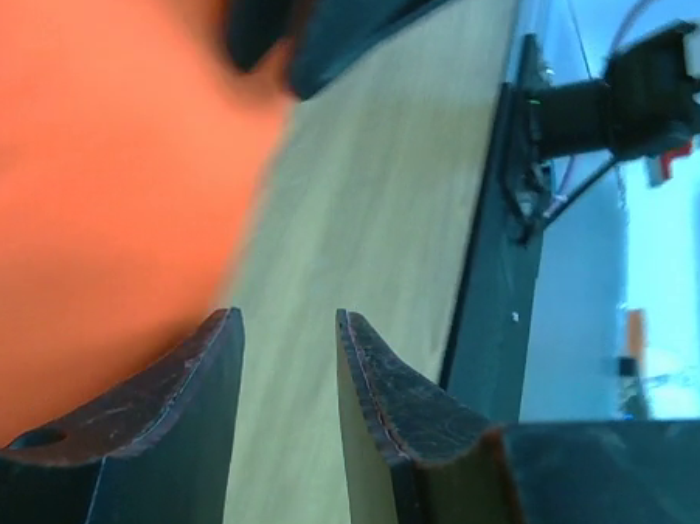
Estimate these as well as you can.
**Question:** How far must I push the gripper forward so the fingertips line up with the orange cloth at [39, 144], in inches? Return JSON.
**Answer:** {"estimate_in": 1.1}

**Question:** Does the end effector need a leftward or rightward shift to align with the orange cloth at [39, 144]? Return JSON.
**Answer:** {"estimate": "left"}

